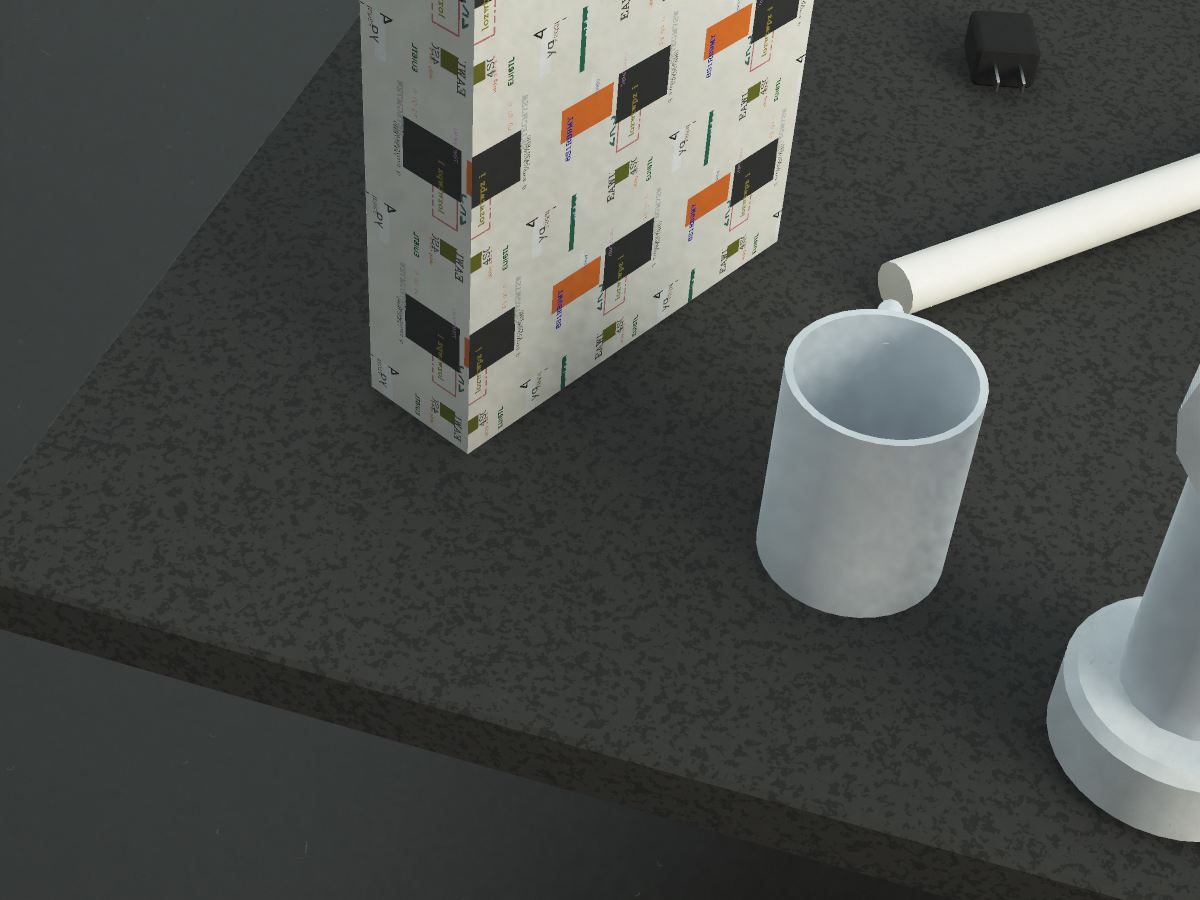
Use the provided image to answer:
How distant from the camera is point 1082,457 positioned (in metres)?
0.80

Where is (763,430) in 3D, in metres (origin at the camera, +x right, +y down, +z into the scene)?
(0.067, -0.008, 0.799)

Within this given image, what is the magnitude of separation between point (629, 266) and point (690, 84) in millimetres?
80

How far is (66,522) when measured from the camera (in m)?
0.74

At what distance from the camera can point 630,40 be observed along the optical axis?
716 millimetres

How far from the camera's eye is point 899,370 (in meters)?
0.73

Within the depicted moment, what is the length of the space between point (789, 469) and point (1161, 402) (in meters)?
0.21

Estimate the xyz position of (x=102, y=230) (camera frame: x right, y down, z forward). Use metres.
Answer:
(-0.466, -0.205, 1.836)

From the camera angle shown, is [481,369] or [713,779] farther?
[481,369]

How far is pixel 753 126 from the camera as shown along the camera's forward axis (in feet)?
2.68

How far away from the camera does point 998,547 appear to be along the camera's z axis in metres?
0.76

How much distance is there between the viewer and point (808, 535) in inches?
27.95

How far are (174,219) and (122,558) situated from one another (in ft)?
3.86

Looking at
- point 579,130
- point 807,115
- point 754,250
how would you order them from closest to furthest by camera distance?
1. point 579,130
2. point 754,250
3. point 807,115

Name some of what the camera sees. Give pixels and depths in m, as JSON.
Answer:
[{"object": "charger", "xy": [1002, 49], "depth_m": 0.976}]

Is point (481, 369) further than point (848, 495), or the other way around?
point (481, 369)

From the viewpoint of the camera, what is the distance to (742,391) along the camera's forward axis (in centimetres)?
81.6

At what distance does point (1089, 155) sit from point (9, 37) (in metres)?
1.43
